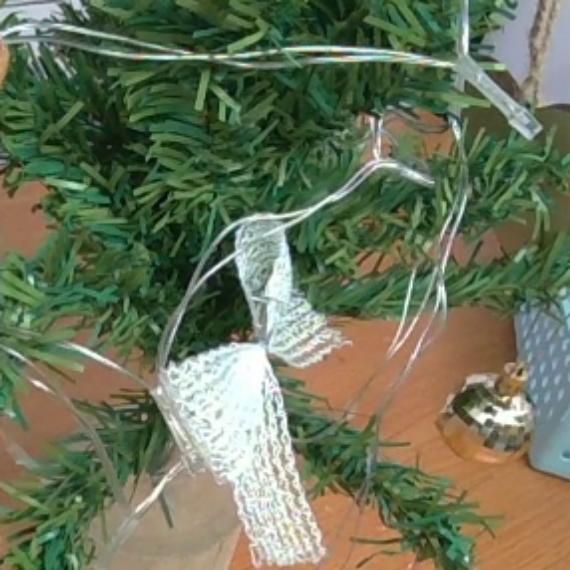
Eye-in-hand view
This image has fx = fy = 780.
Question: Is the small gold bell narrow enough to fit between fingers that open to 9 cm? Write 1 for yes and 0 for no.
Answer: 1

Question: Does the small gold bell need to be pushed right or left to be horizontally centred in the photo?
Answer: Left

